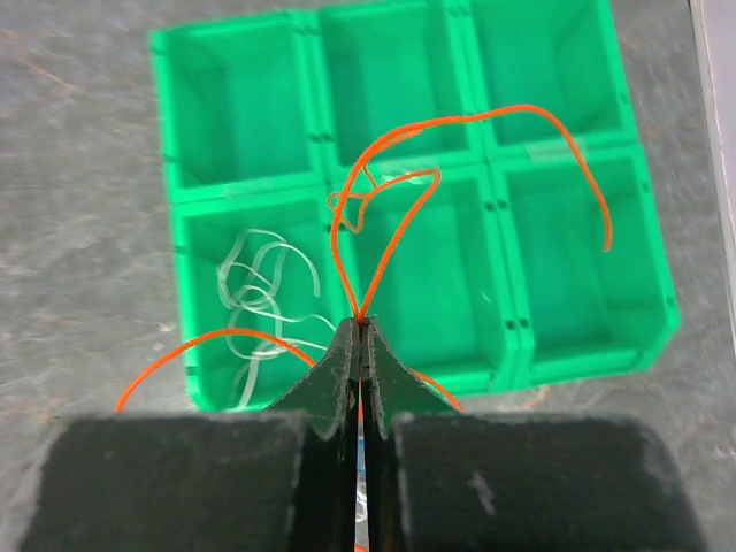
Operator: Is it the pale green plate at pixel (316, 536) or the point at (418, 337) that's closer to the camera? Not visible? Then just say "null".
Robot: null
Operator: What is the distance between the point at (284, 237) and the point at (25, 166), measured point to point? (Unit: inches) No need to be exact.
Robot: 10 inches.
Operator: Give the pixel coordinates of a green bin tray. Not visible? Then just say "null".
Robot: (311, 184)
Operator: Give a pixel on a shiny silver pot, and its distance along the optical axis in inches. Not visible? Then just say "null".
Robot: null
